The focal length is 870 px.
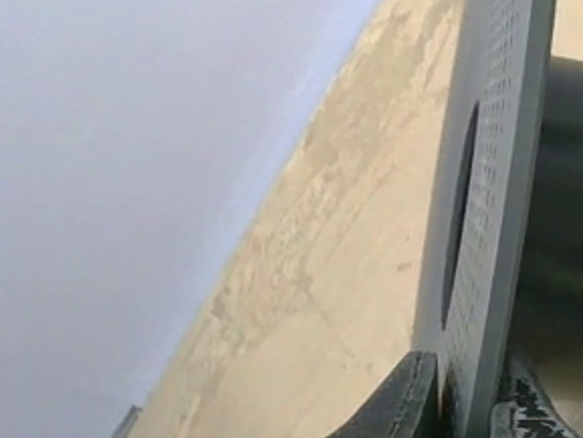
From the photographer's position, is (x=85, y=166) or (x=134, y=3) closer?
(x=134, y=3)

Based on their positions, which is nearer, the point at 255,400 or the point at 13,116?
the point at 255,400

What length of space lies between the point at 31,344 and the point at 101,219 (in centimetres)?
10.7

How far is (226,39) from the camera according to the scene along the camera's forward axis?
59.0 centimetres

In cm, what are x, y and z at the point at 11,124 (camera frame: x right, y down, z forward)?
(-16.6, -5.8, 59.1)

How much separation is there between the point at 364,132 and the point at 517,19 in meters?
0.39

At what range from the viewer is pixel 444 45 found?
0.46m

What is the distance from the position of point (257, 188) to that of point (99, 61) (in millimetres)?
131

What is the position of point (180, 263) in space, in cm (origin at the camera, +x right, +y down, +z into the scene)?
(-7.5, 3.2, 65.7)

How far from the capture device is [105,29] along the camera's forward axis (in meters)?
0.57

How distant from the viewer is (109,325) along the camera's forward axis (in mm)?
670

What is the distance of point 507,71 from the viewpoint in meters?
0.12

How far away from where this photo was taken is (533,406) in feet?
0.35

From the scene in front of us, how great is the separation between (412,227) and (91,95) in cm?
25.8

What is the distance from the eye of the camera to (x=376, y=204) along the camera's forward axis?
0.46m

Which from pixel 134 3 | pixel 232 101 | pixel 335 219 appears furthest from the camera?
pixel 232 101

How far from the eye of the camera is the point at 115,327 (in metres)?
0.67

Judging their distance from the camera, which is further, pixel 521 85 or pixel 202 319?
pixel 202 319

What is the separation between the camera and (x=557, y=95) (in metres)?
0.16

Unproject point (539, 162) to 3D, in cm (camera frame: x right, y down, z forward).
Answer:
(4.6, -1.1, 15.9)

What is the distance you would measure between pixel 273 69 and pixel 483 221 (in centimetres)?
49.7

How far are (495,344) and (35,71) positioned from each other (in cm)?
51.6

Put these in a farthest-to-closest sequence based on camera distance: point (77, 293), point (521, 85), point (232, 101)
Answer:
point (77, 293) > point (232, 101) > point (521, 85)
